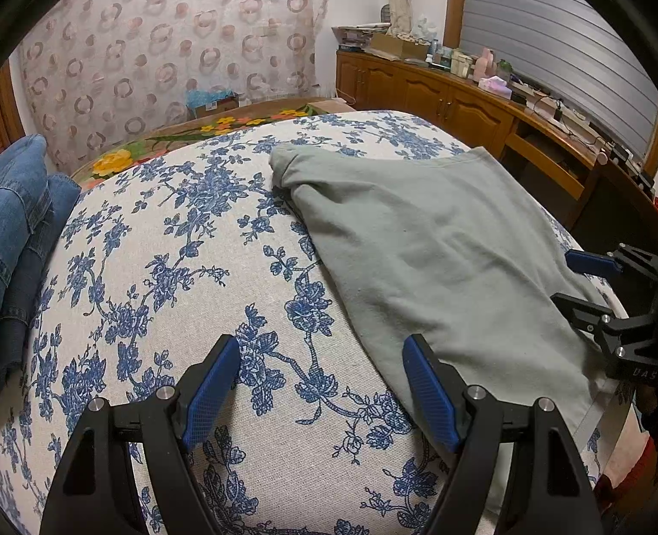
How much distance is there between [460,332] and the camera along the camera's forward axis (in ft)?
0.376

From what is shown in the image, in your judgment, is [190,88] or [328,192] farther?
[190,88]

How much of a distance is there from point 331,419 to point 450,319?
0.236 ft

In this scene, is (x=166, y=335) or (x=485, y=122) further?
(x=485, y=122)

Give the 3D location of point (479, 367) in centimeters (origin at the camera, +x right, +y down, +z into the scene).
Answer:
(7.2, 4.7, 10.5)

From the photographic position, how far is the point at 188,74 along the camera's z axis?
120.2cm

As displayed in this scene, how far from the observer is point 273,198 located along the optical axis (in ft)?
0.611

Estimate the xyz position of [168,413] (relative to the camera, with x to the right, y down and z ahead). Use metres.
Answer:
(-0.047, 0.043, 0.059)

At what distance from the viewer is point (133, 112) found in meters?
1.160

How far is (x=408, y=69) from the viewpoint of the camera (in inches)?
45.10

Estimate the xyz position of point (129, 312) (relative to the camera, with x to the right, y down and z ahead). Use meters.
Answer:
(-0.117, 0.025, 0.122)

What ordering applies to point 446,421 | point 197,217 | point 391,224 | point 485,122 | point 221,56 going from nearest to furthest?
point 446,421, point 391,224, point 197,217, point 485,122, point 221,56

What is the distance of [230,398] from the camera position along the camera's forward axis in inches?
3.96

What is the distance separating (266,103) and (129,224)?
1228mm

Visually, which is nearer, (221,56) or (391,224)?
(391,224)

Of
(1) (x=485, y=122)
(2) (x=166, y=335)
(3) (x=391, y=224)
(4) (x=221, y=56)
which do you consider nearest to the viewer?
(2) (x=166, y=335)

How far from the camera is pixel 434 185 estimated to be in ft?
0.603

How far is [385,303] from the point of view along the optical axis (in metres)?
0.122

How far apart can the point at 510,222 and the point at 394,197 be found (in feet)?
0.315

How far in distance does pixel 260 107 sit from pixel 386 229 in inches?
48.67

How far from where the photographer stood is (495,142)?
93.6 cm

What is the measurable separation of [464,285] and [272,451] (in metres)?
0.125

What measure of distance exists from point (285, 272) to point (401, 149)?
0.189 metres
